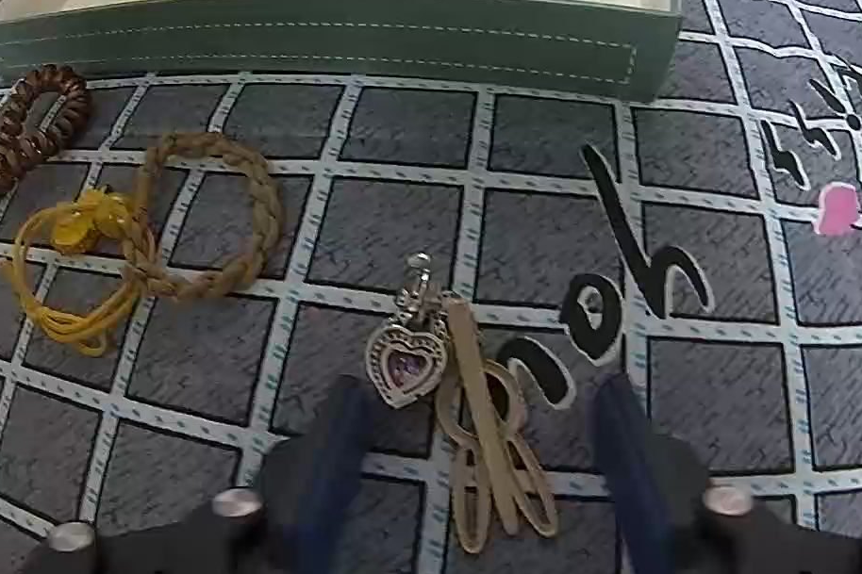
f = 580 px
open gripper how much for the heart keychain near (407, 346)?
Answer:
Approximately 1.6 cm
Find which of the tray near (176, 6) and the heart keychain near (407, 346) lies farther from the camera.
Answer:
The tray
Before I go further, how long is the heart keychain near (407, 346)?
Answer:
Approximately 2.9 cm
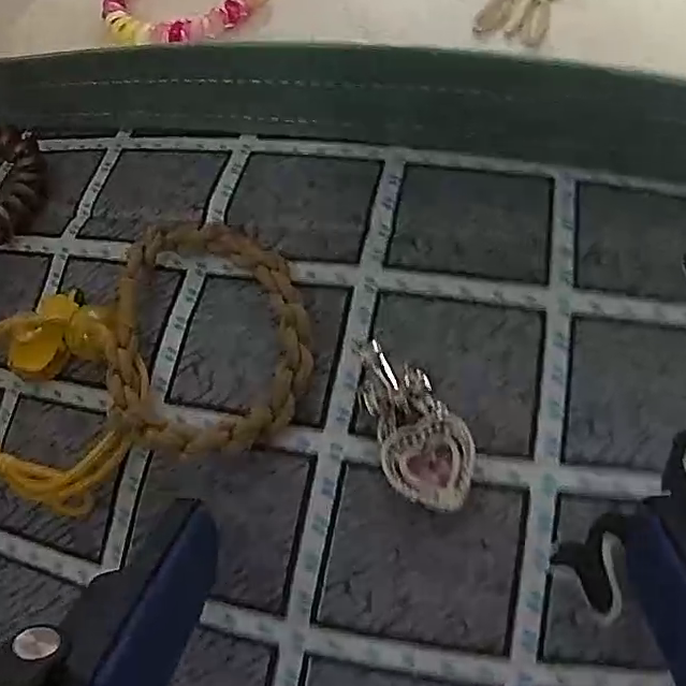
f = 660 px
open gripper how much for the silver heart pendant near (427, 455)?
Answer:
Approximately 1.8 cm
